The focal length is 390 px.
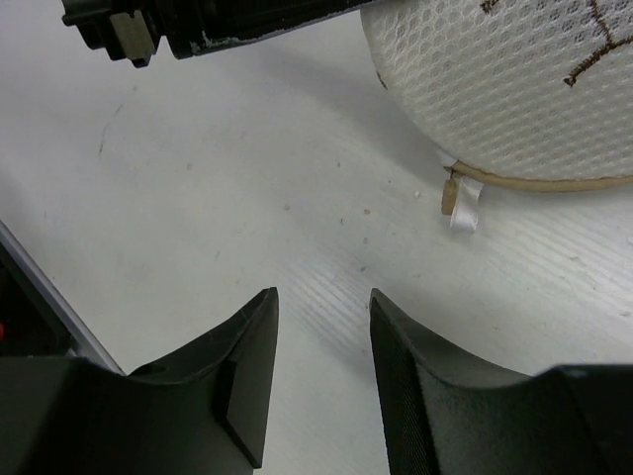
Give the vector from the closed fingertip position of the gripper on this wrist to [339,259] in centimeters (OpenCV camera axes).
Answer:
(1.0, -0.9, 7.6)

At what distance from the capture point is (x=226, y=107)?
0.893 ft

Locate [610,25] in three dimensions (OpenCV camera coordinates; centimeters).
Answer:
(7.9, -6.0, 10.6)

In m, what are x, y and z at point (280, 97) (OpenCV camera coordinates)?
(-0.029, -0.096, 0.255)

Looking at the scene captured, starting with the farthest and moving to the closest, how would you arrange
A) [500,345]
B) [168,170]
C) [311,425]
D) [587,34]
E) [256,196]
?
[168,170] → [256,196] → [311,425] → [500,345] → [587,34]

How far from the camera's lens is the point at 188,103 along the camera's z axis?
0.29 metres

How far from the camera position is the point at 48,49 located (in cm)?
36.8

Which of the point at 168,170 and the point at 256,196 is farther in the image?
the point at 168,170

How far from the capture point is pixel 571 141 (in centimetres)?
13.2

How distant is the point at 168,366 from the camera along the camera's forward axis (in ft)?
0.25

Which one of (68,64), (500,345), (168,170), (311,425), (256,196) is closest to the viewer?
(500,345)

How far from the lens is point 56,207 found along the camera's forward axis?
1.097ft

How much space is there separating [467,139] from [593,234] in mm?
83

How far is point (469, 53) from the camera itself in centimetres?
12.9

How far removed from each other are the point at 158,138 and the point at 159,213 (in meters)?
0.06

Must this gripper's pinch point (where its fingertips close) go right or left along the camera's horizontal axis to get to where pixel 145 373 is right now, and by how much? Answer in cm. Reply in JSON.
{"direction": "left", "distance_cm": 3.1}

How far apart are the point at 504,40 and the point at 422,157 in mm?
93

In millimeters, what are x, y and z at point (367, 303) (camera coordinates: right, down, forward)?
(24, 33, 216)

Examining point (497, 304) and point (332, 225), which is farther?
point (332, 225)

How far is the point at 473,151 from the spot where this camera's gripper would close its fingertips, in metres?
0.08

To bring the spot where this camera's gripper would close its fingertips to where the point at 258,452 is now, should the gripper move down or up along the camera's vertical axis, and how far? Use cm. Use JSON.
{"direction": "down", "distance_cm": 4.1}

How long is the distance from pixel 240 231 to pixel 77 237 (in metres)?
0.16

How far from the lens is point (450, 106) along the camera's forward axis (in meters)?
0.14

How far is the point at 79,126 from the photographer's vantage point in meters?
0.34

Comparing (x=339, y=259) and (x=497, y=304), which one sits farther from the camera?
(x=339, y=259)

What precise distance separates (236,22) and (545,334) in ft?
0.60

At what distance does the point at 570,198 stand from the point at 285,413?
190mm
